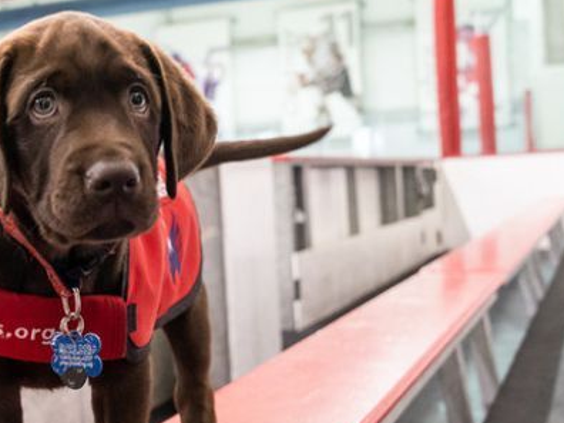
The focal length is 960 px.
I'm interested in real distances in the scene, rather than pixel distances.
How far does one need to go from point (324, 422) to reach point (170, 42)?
19.8 meters

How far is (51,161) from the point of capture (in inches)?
39.5

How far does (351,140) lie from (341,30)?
226cm

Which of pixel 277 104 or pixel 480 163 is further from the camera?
pixel 277 104

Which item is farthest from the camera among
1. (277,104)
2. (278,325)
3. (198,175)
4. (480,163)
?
(277,104)

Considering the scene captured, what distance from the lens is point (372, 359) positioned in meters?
2.37

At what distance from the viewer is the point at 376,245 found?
715 cm

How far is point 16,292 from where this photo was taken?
3.39 ft

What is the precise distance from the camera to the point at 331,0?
66.7 ft

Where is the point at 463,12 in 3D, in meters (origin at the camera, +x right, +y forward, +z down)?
(3.61, 19.63, -4.00)

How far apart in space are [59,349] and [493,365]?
8.88 ft

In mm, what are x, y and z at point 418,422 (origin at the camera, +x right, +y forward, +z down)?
(533, 3857, 835)

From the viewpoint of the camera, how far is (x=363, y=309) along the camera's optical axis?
3219mm

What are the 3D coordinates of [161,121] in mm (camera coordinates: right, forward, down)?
(-148, 1165, -110)

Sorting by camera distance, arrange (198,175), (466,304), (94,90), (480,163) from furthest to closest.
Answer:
(480,163)
(198,175)
(466,304)
(94,90)

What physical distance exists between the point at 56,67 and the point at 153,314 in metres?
0.32

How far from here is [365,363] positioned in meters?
2.33

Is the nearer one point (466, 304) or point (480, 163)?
point (466, 304)

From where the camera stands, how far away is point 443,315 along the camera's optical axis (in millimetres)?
2930

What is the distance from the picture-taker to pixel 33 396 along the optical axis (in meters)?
2.95

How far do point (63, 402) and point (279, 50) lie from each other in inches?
699

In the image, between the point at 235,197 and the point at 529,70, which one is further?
the point at 529,70

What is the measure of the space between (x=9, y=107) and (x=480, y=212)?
8590 millimetres
